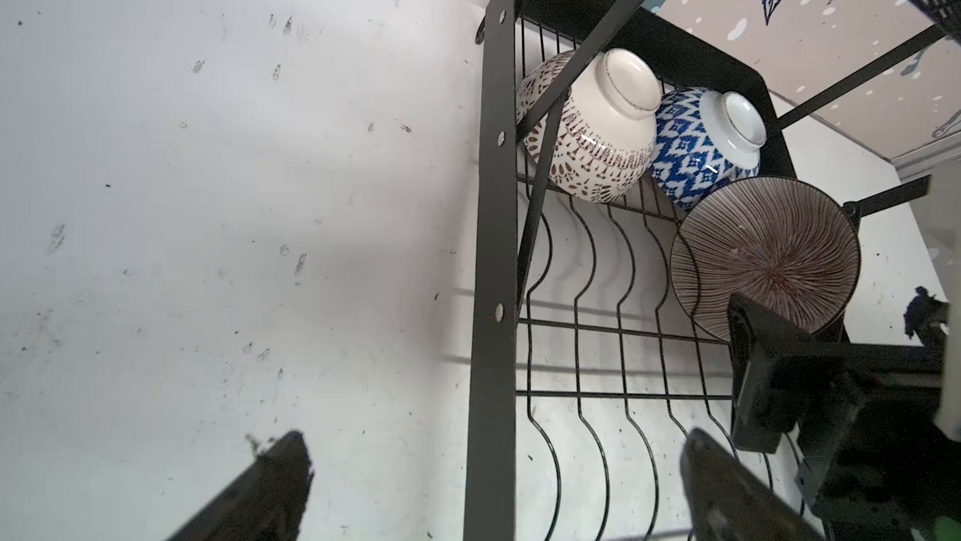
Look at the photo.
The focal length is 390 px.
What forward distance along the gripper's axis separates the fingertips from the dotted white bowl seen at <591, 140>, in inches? Roughly 7.3 in.
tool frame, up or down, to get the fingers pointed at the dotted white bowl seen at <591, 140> Up.
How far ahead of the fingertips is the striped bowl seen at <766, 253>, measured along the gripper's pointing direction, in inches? Roughly 7.8 in.
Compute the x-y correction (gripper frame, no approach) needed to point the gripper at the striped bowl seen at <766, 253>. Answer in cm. 21.8 cm right, 6.7 cm down.
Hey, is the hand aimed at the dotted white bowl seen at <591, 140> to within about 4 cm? No.
